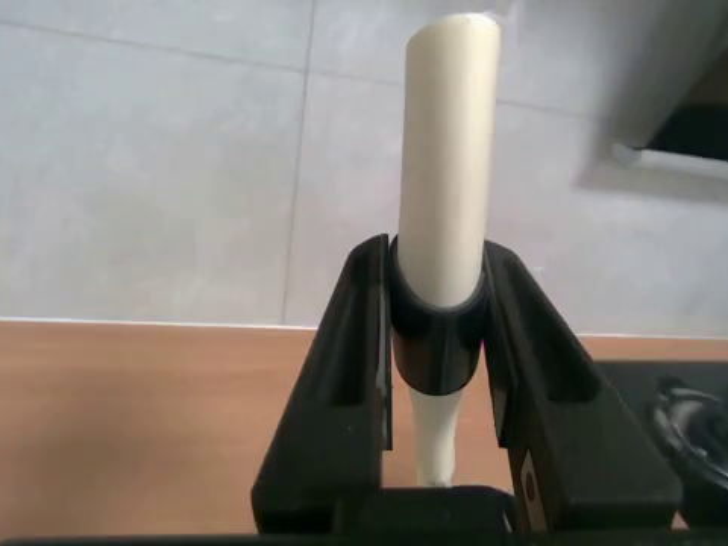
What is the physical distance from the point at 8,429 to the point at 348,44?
57.9cm

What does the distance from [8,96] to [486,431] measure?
70.7 cm

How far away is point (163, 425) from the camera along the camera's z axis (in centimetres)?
58.6

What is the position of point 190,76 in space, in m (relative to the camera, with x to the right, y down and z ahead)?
(-0.206, -0.235, 0.603)

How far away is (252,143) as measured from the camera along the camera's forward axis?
0.66 meters

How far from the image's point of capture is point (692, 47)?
25.84 inches

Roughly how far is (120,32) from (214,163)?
17.5 cm

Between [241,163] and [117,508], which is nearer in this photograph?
[117,508]

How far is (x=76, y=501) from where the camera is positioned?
0.49 m

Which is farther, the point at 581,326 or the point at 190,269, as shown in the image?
the point at 581,326

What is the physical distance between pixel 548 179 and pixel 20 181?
72.6 centimetres

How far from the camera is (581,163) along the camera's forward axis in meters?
0.74

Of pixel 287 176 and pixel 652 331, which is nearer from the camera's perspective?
pixel 287 176

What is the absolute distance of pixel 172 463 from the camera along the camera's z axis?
0.55 meters

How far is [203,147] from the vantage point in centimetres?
65.2

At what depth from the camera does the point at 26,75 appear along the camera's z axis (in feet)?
1.90

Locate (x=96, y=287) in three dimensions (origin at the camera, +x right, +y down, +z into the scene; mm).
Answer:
(-391, 21, 744)
